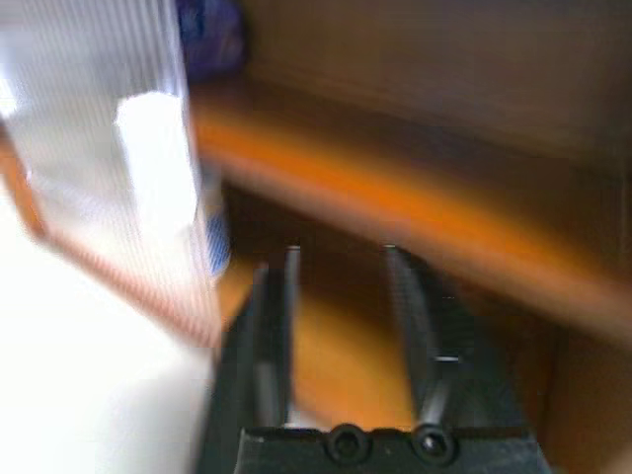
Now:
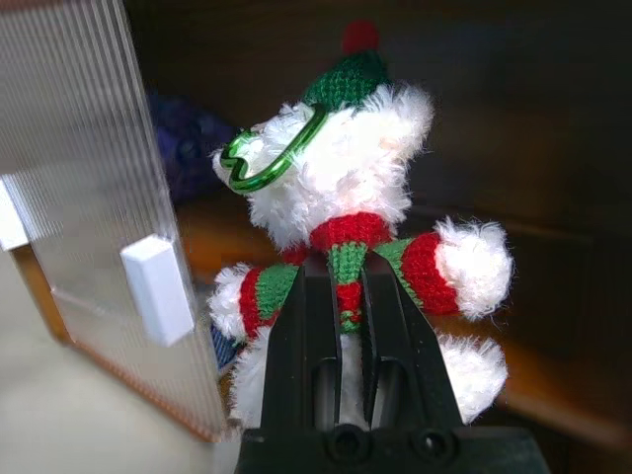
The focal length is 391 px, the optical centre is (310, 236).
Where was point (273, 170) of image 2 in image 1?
moved
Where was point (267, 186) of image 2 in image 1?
moved
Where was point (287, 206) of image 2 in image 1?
moved
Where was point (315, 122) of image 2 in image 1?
moved
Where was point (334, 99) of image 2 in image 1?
moved
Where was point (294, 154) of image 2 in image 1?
out of view
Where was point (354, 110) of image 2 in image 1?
out of view
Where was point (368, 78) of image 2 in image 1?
moved
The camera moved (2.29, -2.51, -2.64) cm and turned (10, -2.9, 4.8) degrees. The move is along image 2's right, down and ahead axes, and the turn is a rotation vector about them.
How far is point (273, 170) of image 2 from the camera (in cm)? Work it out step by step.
Match in image 1: it moved, so can't triangulate
Depth by eye ≈ 11.1 cm
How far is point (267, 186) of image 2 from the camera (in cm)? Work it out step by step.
Match in image 1: it moved, so can't triangulate
Depth by eye ≈ 11.5 cm
